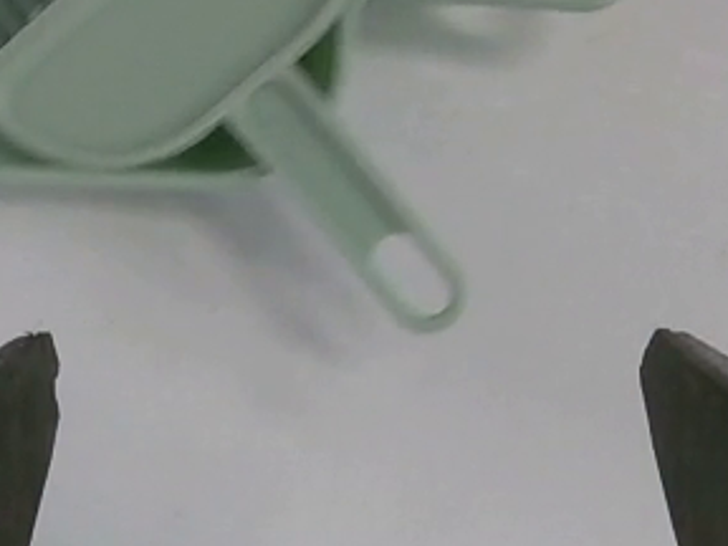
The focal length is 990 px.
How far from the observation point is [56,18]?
259 mm

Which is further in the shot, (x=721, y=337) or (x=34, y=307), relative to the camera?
(x=721, y=337)

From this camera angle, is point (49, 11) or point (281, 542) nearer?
point (49, 11)

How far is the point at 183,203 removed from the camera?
0.292 meters

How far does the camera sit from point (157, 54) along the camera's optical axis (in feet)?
0.860

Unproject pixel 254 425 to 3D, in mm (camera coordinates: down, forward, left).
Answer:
(46, 300, 33)

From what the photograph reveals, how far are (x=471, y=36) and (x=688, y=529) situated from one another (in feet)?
0.689

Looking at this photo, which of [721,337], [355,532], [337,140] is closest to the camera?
[337,140]

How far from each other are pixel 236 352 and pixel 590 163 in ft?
0.419

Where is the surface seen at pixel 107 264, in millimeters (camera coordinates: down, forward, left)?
(-3, 288, 75)

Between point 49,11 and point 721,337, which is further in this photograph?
point 721,337

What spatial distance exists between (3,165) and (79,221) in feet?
0.086

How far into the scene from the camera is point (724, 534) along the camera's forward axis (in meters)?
0.115

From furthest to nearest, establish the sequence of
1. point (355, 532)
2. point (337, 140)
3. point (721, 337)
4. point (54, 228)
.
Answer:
point (721, 337)
point (355, 532)
point (54, 228)
point (337, 140)

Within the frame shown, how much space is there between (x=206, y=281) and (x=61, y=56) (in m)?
0.077

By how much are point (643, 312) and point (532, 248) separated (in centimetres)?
4.4

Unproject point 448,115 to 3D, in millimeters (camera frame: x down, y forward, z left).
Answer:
(-50, 307, -26)

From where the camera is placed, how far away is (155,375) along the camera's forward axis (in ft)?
0.962

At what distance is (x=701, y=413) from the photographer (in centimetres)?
12.3

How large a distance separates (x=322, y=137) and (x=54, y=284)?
91 mm

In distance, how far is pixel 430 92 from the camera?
1.002ft

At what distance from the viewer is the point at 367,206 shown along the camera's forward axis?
0.876 feet

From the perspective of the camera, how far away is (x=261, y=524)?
30.2cm
